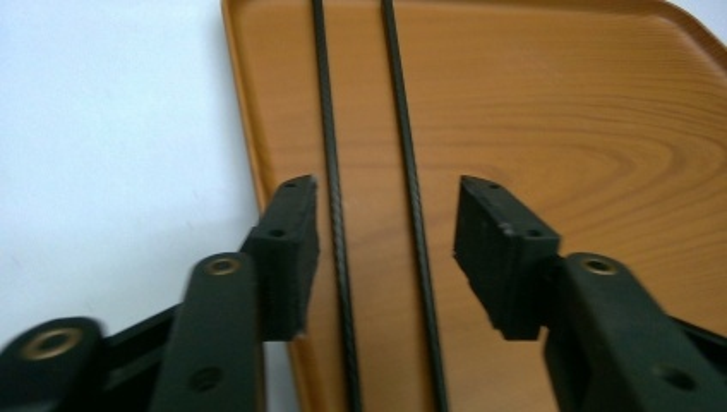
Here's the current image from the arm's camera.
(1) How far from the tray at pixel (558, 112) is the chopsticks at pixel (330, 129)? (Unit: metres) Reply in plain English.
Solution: In the real scene, the chopsticks at pixel (330, 129) and the tray at pixel (558, 112) are separated by 0.140m, point to point.
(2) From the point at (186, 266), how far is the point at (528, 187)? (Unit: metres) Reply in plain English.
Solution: The distance separating the point at (186, 266) and the point at (528, 187) is roughly 0.155m.
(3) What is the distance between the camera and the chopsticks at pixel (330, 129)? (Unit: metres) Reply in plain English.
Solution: The range from the camera to the chopsticks at pixel (330, 129) is 0.163m.
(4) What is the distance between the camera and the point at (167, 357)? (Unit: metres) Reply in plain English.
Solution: The distance from the camera to the point at (167, 357) is 0.052m.
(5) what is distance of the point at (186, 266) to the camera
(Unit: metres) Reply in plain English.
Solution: The estimated depth of the point at (186, 266) from the camera is 0.130m.
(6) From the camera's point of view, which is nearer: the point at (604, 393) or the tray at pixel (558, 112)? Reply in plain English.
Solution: From the camera's viewpoint, the closer of the point at (604, 393) and the tray at pixel (558, 112) is the point at (604, 393).
